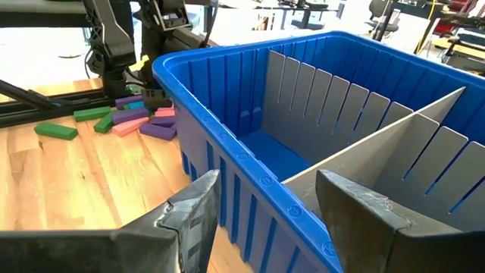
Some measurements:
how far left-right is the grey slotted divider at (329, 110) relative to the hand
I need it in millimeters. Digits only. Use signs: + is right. +126
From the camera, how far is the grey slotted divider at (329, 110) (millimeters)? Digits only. 409
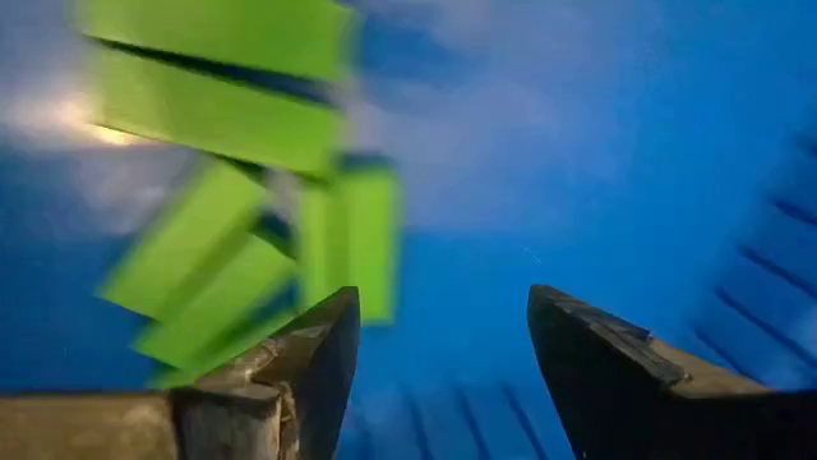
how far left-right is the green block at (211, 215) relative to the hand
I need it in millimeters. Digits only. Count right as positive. -85
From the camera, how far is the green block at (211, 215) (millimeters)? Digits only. 154
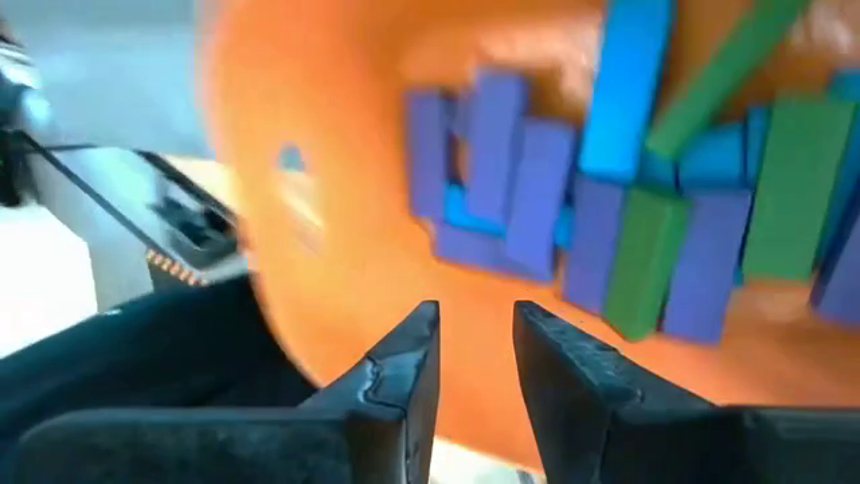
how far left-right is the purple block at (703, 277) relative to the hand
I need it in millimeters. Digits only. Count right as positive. +112
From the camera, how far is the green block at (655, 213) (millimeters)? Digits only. 199
